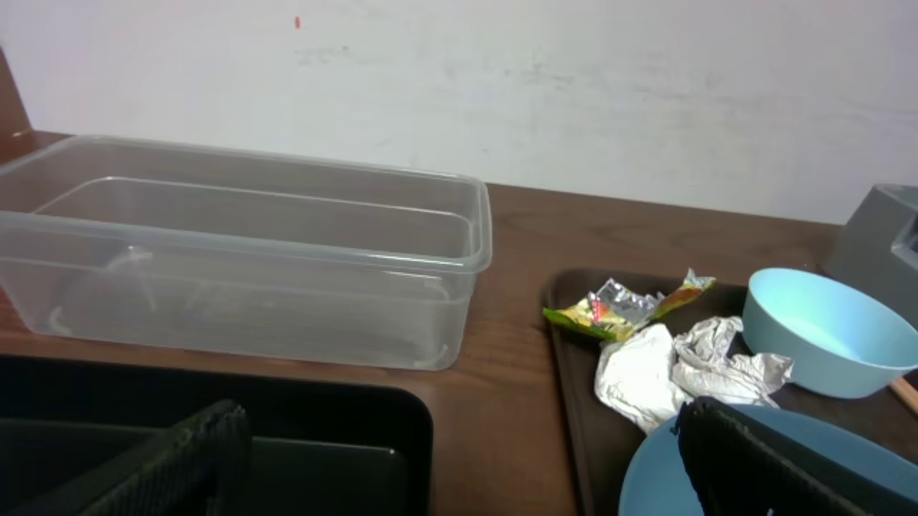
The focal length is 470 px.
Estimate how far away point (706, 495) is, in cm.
8.2
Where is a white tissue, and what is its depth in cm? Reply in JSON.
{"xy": [657, 370], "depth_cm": 31.4}
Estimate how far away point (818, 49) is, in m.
0.52
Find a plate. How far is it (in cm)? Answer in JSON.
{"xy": [657, 493], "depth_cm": 23.6}
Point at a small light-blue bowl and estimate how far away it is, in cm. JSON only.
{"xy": [818, 323], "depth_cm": 40.2}
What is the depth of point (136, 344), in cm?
31.2
